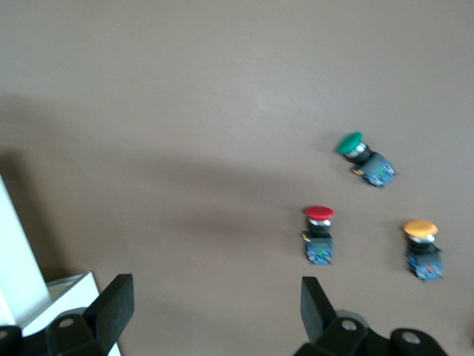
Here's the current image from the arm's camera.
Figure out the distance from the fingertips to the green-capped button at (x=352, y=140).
0.290m

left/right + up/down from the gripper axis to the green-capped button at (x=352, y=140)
0.164m to the right, 0.085m up

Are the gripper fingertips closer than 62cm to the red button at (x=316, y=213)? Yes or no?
Yes

